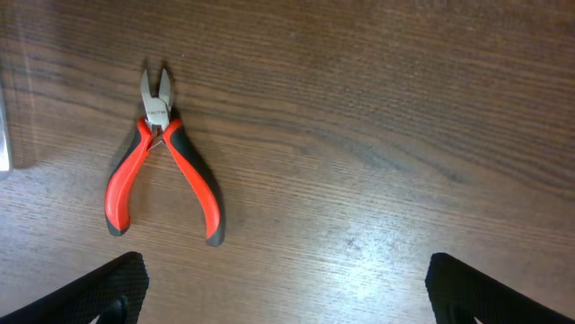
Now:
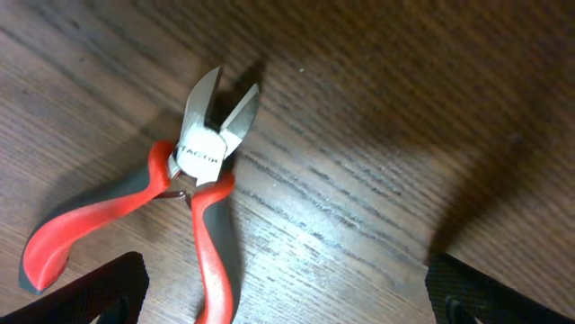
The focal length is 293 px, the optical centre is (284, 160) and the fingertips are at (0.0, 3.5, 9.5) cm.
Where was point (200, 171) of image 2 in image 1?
[160, 121]
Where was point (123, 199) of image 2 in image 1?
[134, 151]
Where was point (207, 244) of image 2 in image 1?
[181, 159]
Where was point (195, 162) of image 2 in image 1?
[155, 117]
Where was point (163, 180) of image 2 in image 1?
[147, 133]
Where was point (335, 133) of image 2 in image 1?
[215, 76]
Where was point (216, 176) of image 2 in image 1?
[168, 119]
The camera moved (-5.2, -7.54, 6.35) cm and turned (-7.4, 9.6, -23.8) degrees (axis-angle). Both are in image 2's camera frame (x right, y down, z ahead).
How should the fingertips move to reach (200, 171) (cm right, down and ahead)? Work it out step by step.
Same point in image 1: (160, 121)
Lens distortion: small
Without the rotation = (160, 121) rotated by (7.4, -9.6, 23.8) degrees = (131, 13)
Shift in y = 13 - 171 = -158 px
Pixels from centre = 13 - 160 = -147 px
Depth = (focal length * move down - pixels from centre * move ahead) / shift = (293 * (-7.54) - (-147) * 6.35) / (-158) = (-2209.22 - (-933.45)) / (-158) = -1275.77 / (-158) = 8.1 cm
Right of the camera = (x - centre x) * depth / focal length = (200 - 284) * 8.1 / 293 = -2.3 cm
Down from the camera = (y - centre y) * depth / focal length = (171 - 160) * 8.1 / 293 = 0.3 cm
Offset = (right, down, depth) - fingertips = (-2.3, 0.3, 8.1) - (0.0, 3.5, 9.5) = (-2.3, -3.2, -1.4) cm
Is that point where the fingertips would close? no
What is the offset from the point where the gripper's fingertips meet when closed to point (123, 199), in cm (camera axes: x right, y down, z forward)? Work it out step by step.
Same point in image 1: (134, 151)
Lens distortion: small
Without the rotation = (134, 151) rotated by (7.4, -9.6, 23.8) degrees = (89, 31)
Shift in y = 31 - 199 = -168 px
Pixels from centre = 31 - 160 = -129 px
Depth = (focal length * move down - pixels from centre * move ahead) / shift = (293 * (-7.54) - (-129) * 6.35) / (-168) = (-2209.22 - (-819.15)) / (-168) = -1390.07 / (-168) = 8.3 cm
Right of the camera = (x - centre x) * depth / focal length = (123 - 284) * 8.3 / 293 = -4.6 cm
Down from the camera = (y - centre y) * depth / focal length = (199 - 160) * 8.3 / 293 = 1.1 cm
Offset = (right, down, depth) - fingertips = (-4.6, 1.1, 8.3) - (0.0, 3.5, 9.5) = (-4.6, -2.4, -1.2) cm
Is that point where the fingertips would close? no
